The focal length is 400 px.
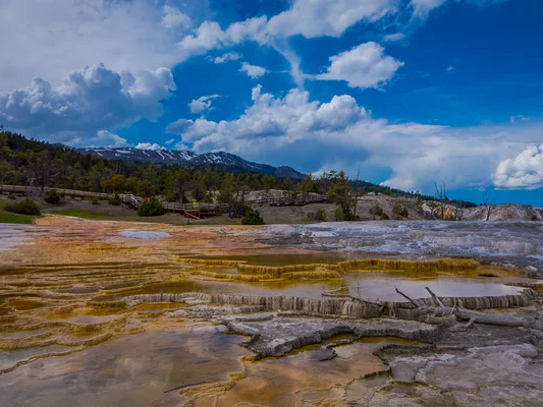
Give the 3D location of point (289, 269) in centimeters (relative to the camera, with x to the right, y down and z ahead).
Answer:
(68, 245, 1491)

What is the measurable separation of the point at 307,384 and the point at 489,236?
66.9 feet

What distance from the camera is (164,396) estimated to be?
520 centimetres

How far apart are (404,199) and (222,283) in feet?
236

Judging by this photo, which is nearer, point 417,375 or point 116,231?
point 417,375

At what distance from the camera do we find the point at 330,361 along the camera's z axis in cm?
652

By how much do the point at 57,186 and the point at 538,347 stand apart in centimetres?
6651

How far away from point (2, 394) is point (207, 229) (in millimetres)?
28804

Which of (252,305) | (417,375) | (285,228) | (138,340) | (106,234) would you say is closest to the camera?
(417,375)

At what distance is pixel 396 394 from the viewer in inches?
208

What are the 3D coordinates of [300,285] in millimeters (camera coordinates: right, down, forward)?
(891, 2571, 12558)

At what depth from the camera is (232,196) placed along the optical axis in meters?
54.2

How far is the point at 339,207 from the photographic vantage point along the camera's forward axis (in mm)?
49006

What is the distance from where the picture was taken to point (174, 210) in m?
49.2

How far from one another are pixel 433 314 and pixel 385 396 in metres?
4.04

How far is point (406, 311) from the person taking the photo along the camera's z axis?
29.3 ft

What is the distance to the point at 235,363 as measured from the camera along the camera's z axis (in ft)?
20.9

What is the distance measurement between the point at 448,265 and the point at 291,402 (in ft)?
43.4

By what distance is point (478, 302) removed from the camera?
970cm

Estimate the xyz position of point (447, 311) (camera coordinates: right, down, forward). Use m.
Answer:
(3.83, 2.36, 8.75)

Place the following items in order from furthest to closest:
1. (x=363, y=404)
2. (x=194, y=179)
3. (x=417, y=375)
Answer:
(x=194, y=179), (x=417, y=375), (x=363, y=404)

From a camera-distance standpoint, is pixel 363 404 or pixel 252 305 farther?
pixel 252 305

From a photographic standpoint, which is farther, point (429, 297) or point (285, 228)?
point (285, 228)
